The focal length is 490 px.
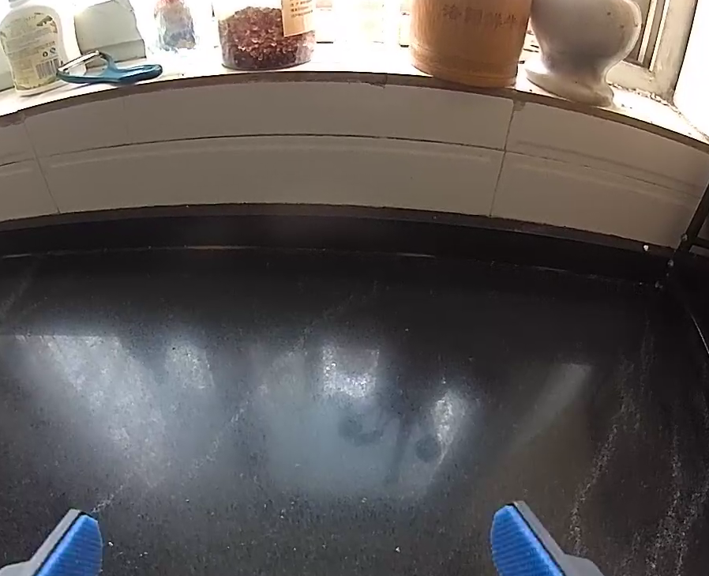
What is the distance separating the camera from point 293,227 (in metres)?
0.451

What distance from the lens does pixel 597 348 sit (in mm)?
393

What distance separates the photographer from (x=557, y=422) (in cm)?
33.8

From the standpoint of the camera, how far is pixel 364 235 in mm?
454

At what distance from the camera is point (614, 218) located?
17.17 inches

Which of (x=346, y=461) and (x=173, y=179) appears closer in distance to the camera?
(x=346, y=461)

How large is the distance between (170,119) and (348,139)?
0.506ft

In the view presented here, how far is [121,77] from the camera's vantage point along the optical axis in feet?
1.171

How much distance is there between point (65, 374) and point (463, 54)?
0.411m

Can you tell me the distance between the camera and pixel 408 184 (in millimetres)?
434

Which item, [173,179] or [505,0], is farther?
[173,179]

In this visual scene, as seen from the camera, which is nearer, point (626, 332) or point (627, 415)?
point (627, 415)

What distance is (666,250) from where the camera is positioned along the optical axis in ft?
1.455

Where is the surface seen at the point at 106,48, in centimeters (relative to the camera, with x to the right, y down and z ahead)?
(-23.7, -25.7, 40.4)

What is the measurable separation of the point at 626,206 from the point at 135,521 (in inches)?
19.82

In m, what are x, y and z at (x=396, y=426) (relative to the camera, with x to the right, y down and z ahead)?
(0.031, 0.096, 0.330)

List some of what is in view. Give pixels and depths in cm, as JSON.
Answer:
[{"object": "mortar", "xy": [585, 39], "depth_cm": 32.2}, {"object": "jar", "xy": [265, 35], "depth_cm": 35.5}, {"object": "wooden utensil holder", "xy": [470, 3], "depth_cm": 30.6}]

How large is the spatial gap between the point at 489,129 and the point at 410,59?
0.288 feet
